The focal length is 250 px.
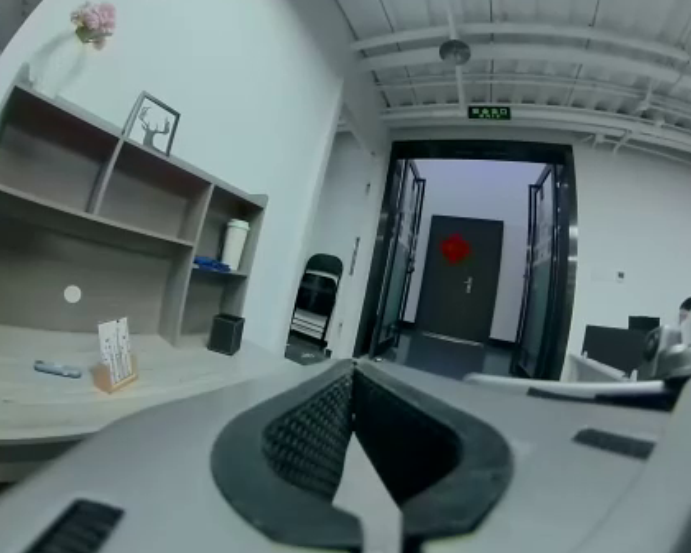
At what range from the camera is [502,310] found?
3.883 metres

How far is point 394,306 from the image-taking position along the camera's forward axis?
284.5 cm

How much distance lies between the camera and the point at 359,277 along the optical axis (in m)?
2.275

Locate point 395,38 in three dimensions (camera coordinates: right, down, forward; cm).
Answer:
(35.7, -164.8, 124.5)

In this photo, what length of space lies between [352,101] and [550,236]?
86.59 inches

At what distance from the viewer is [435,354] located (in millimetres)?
3384

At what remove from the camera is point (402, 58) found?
141.9 cm

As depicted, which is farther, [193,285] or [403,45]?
[403,45]

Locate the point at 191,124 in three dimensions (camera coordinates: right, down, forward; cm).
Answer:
(-54.4, -51.5, 68.2)

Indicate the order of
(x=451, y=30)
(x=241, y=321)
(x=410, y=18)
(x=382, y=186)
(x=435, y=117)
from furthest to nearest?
(x=382, y=186), (x=435, y=117), (x=410, y=18), (x=451, y=30), (x=241, y=321)

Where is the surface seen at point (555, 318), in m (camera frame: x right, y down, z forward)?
(1.797, 0.417, 1.778)

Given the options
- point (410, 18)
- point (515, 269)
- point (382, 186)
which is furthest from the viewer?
point (515, 269)

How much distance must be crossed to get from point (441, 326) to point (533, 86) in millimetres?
3860

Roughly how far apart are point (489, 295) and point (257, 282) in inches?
162.49

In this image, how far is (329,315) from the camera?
2.523 metres

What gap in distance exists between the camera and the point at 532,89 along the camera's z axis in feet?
4.787

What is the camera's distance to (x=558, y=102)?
4.845 ft

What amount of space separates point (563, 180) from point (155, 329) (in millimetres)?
3124

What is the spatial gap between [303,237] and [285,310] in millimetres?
418

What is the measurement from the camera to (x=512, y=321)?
378.9cm

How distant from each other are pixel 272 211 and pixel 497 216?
166.29 inches

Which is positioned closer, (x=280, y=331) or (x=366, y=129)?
(x=280, y=331)

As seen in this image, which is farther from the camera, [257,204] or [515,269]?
[515,269]
